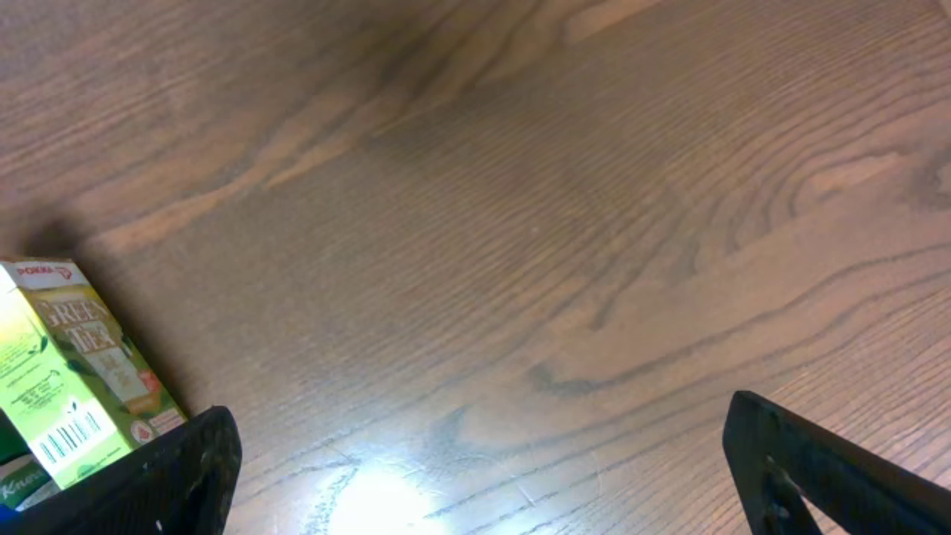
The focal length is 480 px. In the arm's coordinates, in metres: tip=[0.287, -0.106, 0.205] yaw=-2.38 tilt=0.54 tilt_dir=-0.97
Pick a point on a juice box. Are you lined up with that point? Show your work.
Juice box: at (86, 403)
Where the gripper would land: (439, 354)
Offset right in the picture ≈ -0.175 m
Offset up in the picture ≈ -0.021 m
Picture right, in the arm's axes = (cos(yaw), sin(yaw)) = (cos(-2.38), sin(-2.38)) = (-0.724, -0.690)
Picture up, in the arm's axes = (-sin(yaw), cos(yaw)) = (0.690, -0.724)
Move = offset right × picture right + offset up × picture up = -0.175 × (-0.724, -0.690) + (-0.021) × (0.690, -0.724) = (0.112, 0.136) m
Target = tip + move = (0.287, -0.106) + (0.112, 0.136) = (0.399, 0.030) m
Length of the move = √(0.112² + 0.136²) = 0.176 m
Lined up (within 0.02 m)? 0.176 ≥ 0.02, so no
